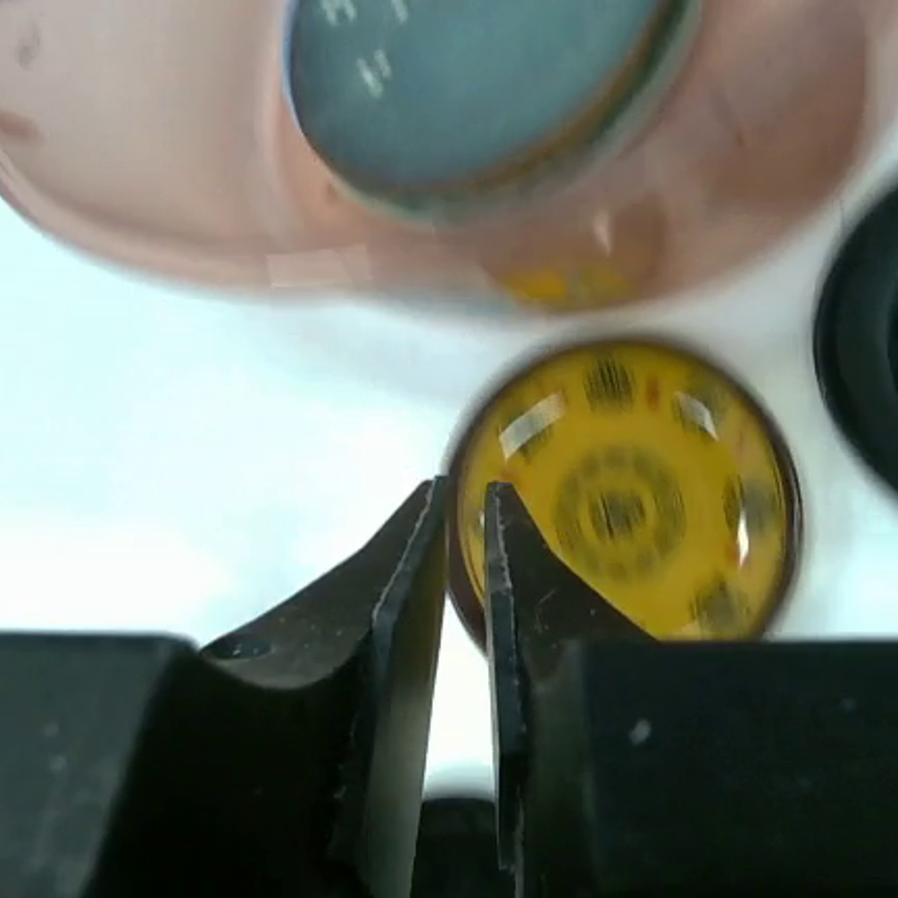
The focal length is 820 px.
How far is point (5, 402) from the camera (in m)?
0.544
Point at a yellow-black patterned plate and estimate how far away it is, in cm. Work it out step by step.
Location: (635, 493)
Edges: (456, 495), (797, 484)
Span in pixels = sqrt((797 - 456)**2 + (495 - 484)**2) = 341 px
Actual span ~ 14.3 cm
Depth = focal length * actual span / span in pixels = 820 * 14.3 / 341 = 34.4 cm
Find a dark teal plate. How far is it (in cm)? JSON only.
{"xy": [489, 36], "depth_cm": 33.8}
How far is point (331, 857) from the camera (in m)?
0.070
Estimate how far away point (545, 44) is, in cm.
31.7
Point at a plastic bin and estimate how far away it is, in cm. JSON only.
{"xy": [125, 192], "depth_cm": 32.0}
